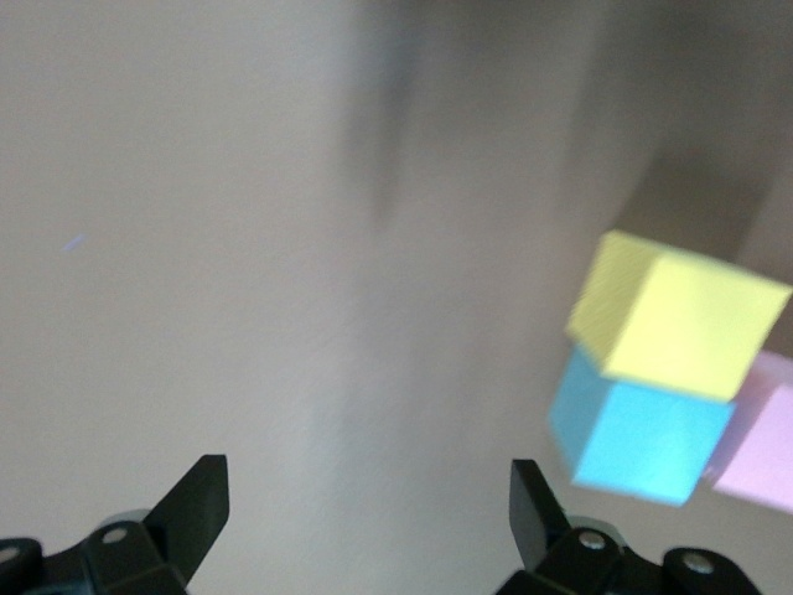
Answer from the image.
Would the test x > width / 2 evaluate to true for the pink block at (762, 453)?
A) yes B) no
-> A)
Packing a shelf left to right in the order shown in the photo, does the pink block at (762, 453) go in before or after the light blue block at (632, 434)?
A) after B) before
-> A)
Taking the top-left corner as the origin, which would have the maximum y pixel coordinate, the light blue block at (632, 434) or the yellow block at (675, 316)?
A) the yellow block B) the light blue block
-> B)
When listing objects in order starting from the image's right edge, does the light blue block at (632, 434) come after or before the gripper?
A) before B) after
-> A)
